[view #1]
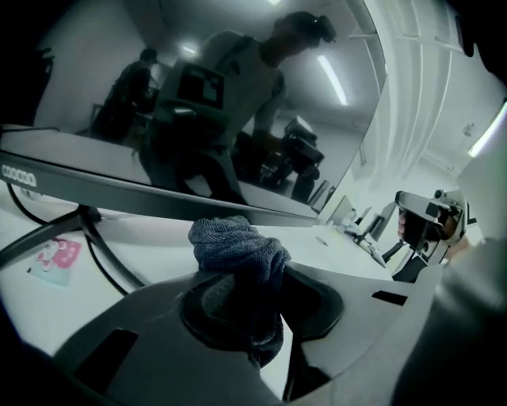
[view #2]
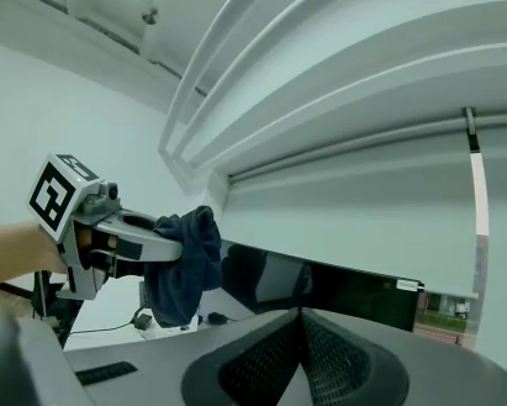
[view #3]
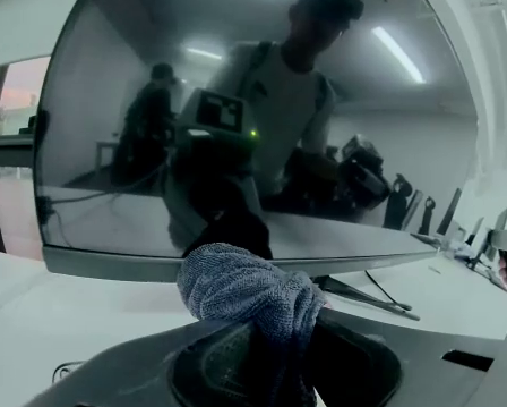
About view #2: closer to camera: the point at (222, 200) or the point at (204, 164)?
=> The point at (222, 200).
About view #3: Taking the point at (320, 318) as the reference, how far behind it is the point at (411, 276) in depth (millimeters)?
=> 303mm.
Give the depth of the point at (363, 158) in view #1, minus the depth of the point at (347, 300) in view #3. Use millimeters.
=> 1099mm.
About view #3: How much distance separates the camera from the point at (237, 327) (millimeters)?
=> 66mm.
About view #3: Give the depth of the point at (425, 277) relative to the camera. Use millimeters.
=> 369mm.
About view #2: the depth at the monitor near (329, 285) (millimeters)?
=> 231mm.
